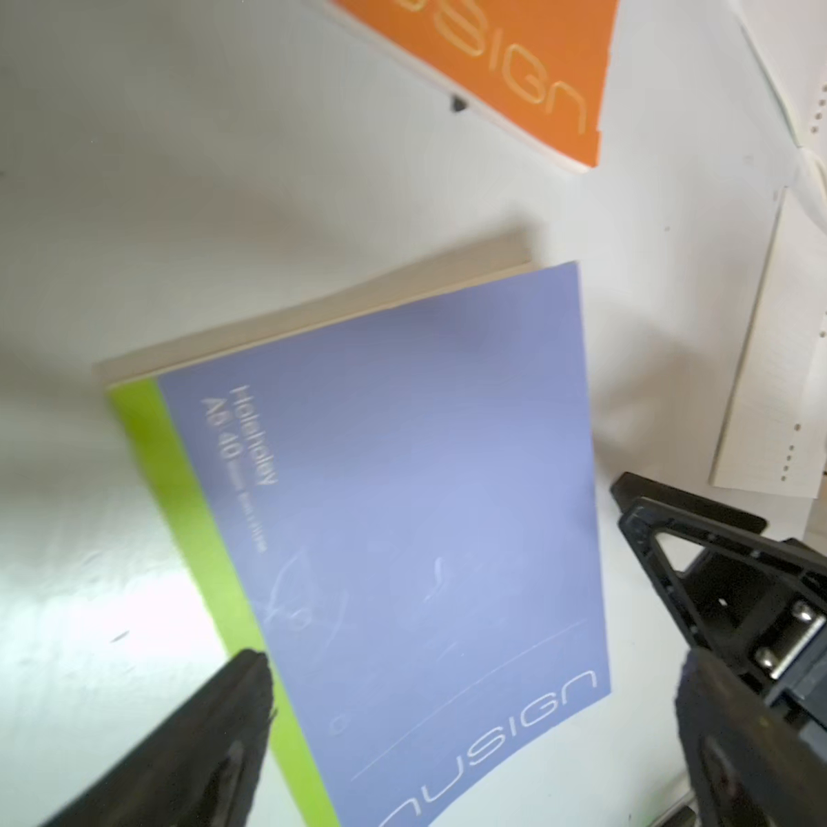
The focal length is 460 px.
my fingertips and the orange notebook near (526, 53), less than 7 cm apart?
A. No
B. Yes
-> A. No
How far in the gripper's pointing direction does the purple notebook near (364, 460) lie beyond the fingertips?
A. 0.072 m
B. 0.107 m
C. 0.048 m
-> A. 0.072 m
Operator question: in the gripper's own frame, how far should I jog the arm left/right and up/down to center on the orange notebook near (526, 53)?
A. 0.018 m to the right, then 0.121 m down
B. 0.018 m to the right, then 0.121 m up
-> B. 0.018 m to the right, then 0.121 m up
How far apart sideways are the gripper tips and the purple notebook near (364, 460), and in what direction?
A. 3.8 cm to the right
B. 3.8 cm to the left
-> B. 3.8 cm to the left
